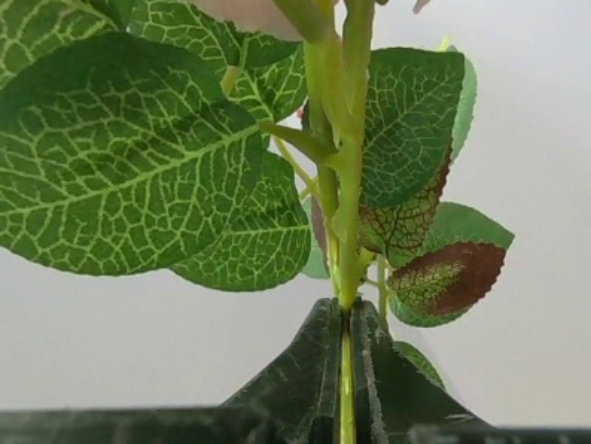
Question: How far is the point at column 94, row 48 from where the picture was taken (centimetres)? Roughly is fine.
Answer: I'd estimate 9 cm.

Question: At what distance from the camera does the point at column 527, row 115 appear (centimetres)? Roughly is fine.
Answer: Looks like 36 cm.

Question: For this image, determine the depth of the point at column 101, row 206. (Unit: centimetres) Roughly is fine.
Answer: 9 cm from the camera.

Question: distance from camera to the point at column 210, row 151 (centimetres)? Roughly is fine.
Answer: Approximately 10 cm.

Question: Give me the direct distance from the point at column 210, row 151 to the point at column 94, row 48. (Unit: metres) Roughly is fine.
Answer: Around 0.02 m, point to point.

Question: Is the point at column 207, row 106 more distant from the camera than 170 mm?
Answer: no

